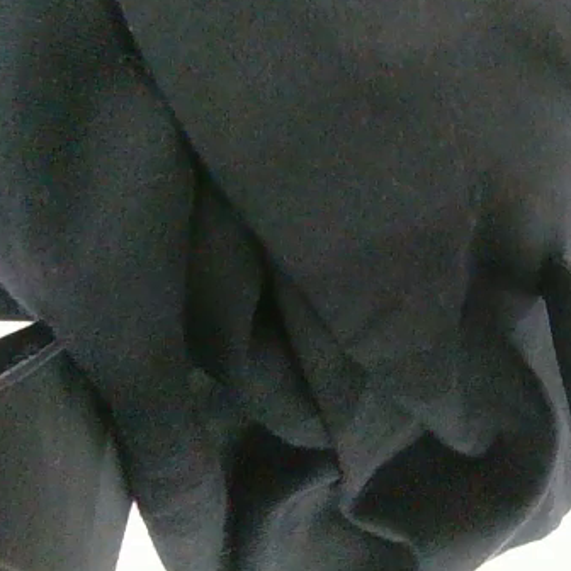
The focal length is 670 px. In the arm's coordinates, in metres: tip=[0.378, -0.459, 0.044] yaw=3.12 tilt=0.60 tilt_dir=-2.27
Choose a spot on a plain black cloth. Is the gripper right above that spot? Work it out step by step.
Plain black cloth: at (260, 73)
Where the gripper would land: (361, 272)
Offset right in the picture: about -0.026 m
Offset up in the picture: about 0.054 m
Picture right, in the arm's axes = (cos(yaw), sin(yaw)) = (cos(3.12), sin(3.12)) = (-1.000, 0.022)
Picture up, in the arm's axes = (-sin(yaw), cos(yaw)) = (-0.022, -1.000)
Move = offset right * picture right + offset up * picture up = -0.026 * (-1.000, 0.022) + 0.054 * (-0.022, -1.000) = (0.025, -0.055) m
Goal = tip + move = (0.378, -0.459) + (0.025, -0.055) = (0.403, -0.514) m
Length of the move = sqrt(0.025^2 + (-0.055)^2) = 0.060 m
Lined up (within 0.02 m)? 0.060 >= 0.02, so no
